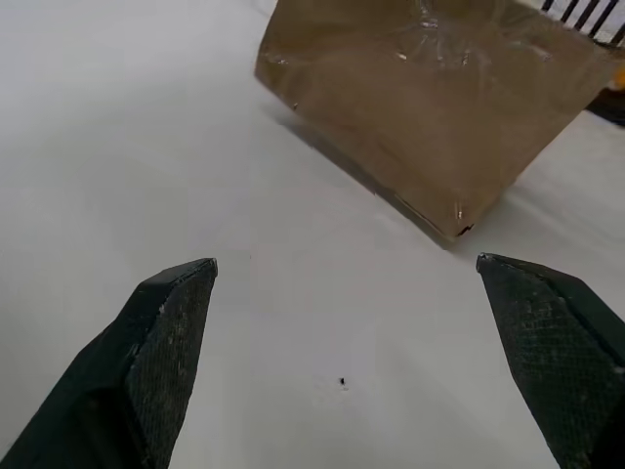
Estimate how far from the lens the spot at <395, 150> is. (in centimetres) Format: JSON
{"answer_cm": 25.9}
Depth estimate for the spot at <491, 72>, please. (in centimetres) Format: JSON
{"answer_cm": 23.0}
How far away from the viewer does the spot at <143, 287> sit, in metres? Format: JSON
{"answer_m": 0.078}
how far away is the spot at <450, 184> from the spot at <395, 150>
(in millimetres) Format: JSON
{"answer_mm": 42}
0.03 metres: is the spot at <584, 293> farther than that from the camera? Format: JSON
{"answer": true}
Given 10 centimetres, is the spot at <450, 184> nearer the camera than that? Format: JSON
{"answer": false}
